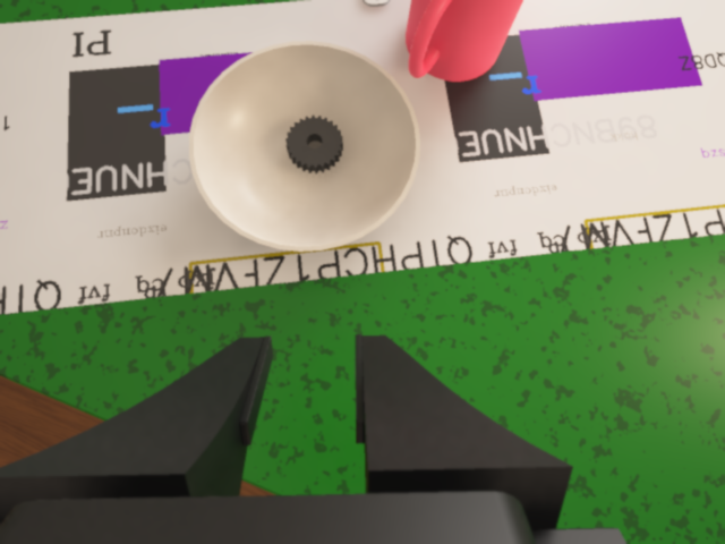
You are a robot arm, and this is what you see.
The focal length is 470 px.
(1) Give an estimate of the distance between pixel <329, 456> and the gear at <312, 134>.
Solution: Approximately 0.220 metres.
(2) Let me know the depth of the bowl at <261, 161>.
Solution: Approximately 0.341 metres.
(3) What depth does the camera see the gear at <312, 134> at?
Solution: Approximately 0.336 metres.
(4) Estimate depth: pixel <548, 404>.
Solution: Approximately 0.313 metres.
(5) Tell me the distance from the camera to pixel <283, 81>.
Solution: Approximately 0.339 metres.
(6) From this vantage point, how far off is pixel <444, 283>?
Solution: Approximately 0.330 metres.
